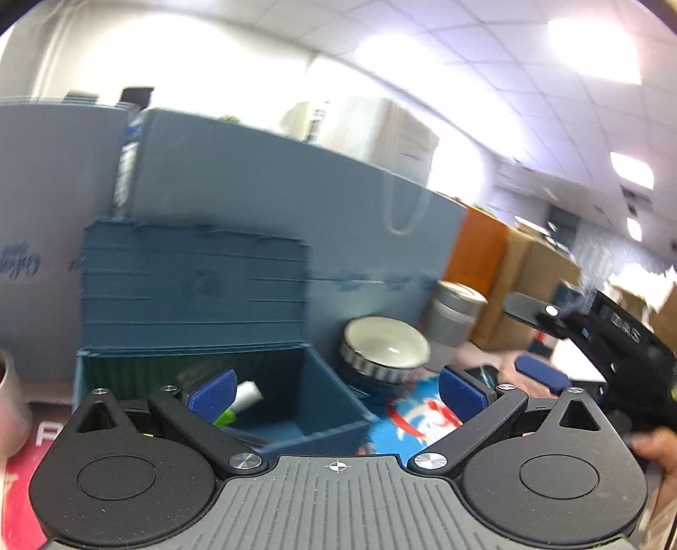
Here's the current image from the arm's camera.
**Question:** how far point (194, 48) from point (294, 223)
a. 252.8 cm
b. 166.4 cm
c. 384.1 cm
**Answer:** c

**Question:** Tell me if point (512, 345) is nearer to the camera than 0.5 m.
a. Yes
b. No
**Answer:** b

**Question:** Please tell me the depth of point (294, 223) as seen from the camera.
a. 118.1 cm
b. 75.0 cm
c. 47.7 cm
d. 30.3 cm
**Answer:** d

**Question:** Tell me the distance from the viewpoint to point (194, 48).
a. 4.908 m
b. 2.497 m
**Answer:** b

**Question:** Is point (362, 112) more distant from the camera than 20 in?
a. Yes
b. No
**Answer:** b

